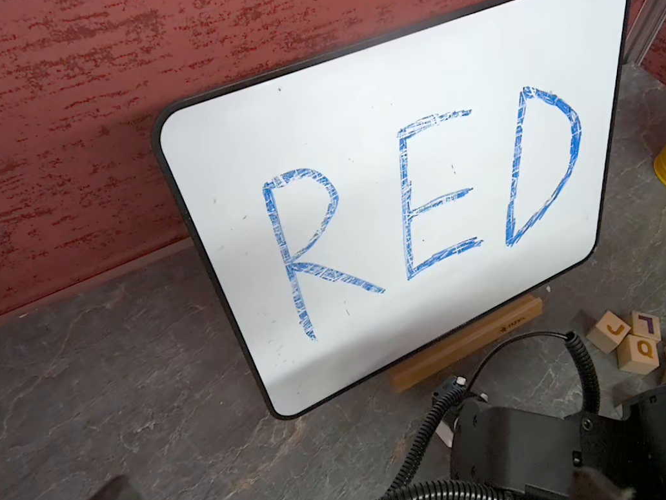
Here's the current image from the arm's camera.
Could you estimate how far the spot at pixel 341,470 is from the camera? Give it in cm. Say it as you would aloud.
Forty-six centimetres

What's the z-distance of the spot at pixel 636,90 from the camera? Give it in cm. Say it as you would aloud.
Seventy-five centimetres

Compute the depth of the spot at pixel 657,411 in camera coordinates. Give it in cm. Say it as you would aloud.
Twenty-two centimetres

Please tell me the depth of the spot at pixel 312,427 as seen from the camera. Give it in cm. Say it as you would aloud.
Forty-eight centimetres

Which is nearer to us in this shot, the spot at pixel 618,30 or the spot at pixel 91,197?
The spot at pixel 618,30

How far off is the spot at pixel 37,340 from whoever took this picture? Give it in cm. Say it as you would aloud.
Fifty-five centimetres

